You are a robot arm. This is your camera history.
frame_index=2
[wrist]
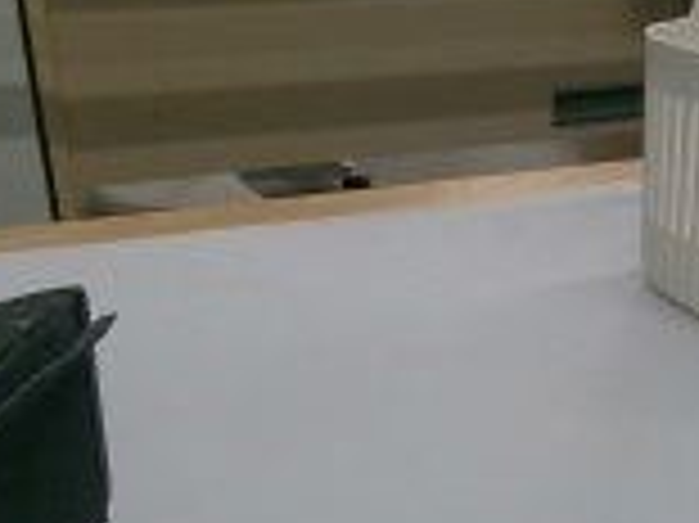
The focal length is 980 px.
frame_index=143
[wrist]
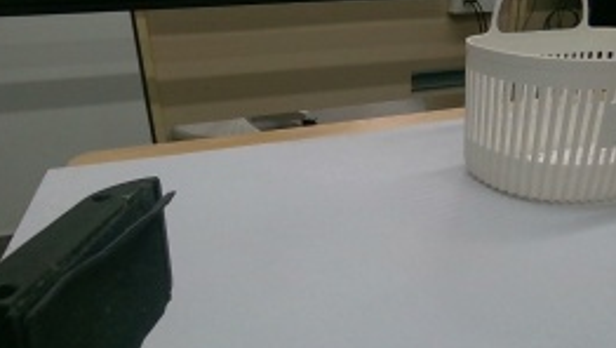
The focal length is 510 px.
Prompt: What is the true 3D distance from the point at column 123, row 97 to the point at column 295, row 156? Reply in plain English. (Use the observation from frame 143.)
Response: My estimate is 109.7 centimeters.

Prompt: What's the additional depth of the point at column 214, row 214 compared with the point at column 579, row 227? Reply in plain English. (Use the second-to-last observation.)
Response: 9.3 centimeters.

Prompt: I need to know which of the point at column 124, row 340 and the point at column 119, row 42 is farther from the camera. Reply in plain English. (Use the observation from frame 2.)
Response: I'd go with the point at column 119, row 42.

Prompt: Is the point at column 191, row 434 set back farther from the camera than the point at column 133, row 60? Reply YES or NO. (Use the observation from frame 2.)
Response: NO

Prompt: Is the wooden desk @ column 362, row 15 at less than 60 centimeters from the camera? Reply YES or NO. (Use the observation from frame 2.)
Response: NO

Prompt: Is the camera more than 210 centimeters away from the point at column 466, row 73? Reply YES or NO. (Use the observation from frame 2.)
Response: NO

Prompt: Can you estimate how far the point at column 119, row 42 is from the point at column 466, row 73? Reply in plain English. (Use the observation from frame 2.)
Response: Around 53.1 centimeters, point to point.

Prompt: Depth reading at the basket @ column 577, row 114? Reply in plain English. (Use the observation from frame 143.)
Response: It's roughly 30.3 centimeters from the lens.

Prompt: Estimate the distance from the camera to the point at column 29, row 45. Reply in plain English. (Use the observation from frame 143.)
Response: The depth is 131.1 centimeters.

